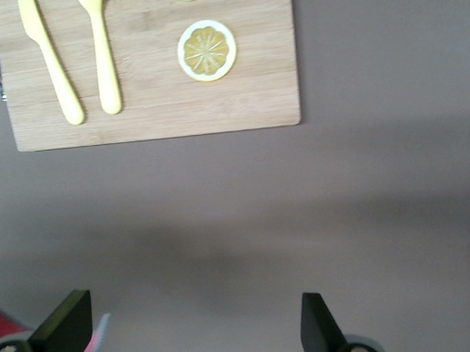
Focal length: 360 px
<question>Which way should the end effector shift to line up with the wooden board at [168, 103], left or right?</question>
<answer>I'd say left.</answer>
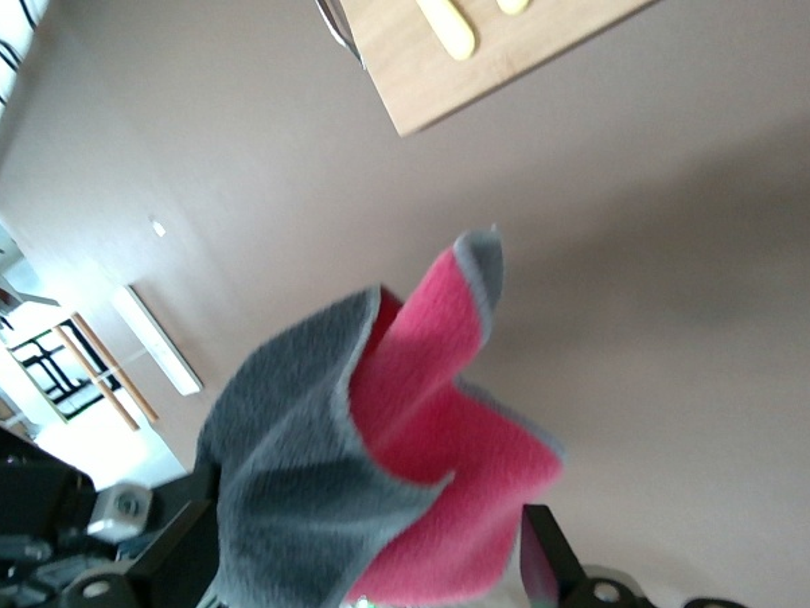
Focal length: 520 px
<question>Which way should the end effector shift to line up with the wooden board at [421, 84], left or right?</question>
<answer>I'd say right.</answer>
